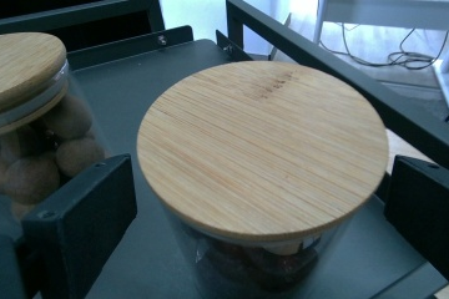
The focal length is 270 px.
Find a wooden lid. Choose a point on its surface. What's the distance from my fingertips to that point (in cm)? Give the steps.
Where the fingertips would meet: at (257, 166), depth ≈ 11.2 cm
Wooden lid: at (262, 145), depth ≈ 6.6 cm
Forward = object depth - fingertip depth = 6.6 - 11.2 = -4.6 cm
Right of the fingertips ≈ -0.2 cm
Down from the fingertips ≈ -0.8 cm
Total distance = sqrt(forward^2 + right^2 + down^2) = sqrt((-4.6)^2 + (-0.2)^2 + (-0.8)^2) = 4.7 cm
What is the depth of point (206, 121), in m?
0.07
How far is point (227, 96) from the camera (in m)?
0.08
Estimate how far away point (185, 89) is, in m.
0.08
